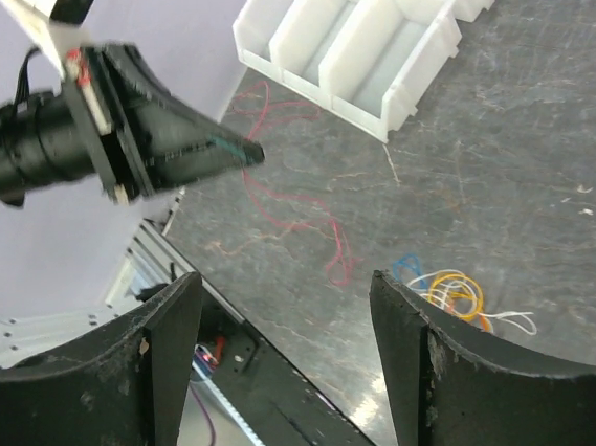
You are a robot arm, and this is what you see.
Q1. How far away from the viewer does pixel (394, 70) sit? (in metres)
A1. 0.593 m

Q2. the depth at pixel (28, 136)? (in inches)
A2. 10.2 in

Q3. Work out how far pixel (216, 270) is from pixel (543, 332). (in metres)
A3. 0.489 m

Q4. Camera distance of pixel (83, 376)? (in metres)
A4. 0.063 m

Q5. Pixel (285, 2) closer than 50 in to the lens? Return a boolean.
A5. true

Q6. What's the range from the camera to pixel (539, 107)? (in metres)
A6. 0.473 m

